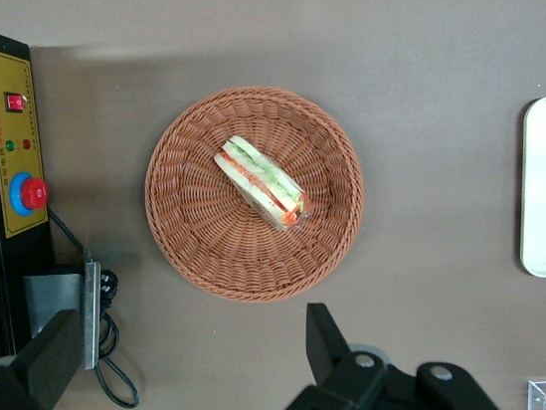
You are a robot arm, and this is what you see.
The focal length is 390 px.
[request] Is the basket located at (179, 221) less than 43 cm in width?
[reply] Yes
[request] Which side is the basket located at (179, 221) on compared to the sandwich in the image, right or left?
[reply] Left
